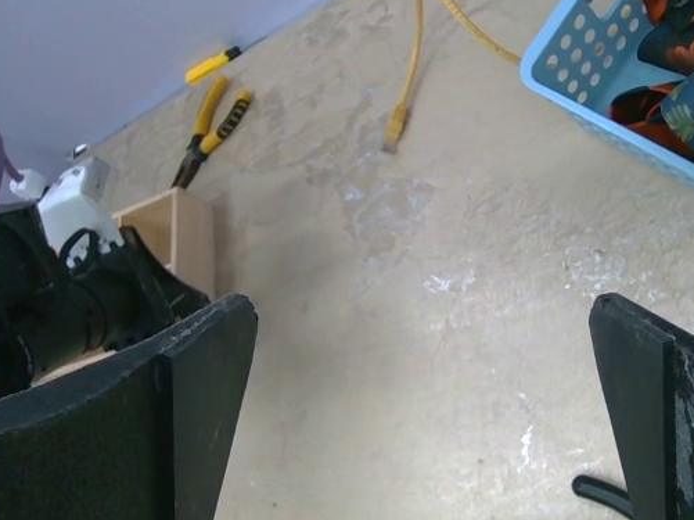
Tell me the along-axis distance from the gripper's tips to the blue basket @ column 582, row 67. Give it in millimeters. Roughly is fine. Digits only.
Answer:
253
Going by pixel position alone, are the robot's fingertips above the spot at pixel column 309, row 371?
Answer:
yes
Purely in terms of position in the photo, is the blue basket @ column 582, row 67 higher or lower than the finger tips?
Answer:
higher
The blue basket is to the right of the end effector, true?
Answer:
yes
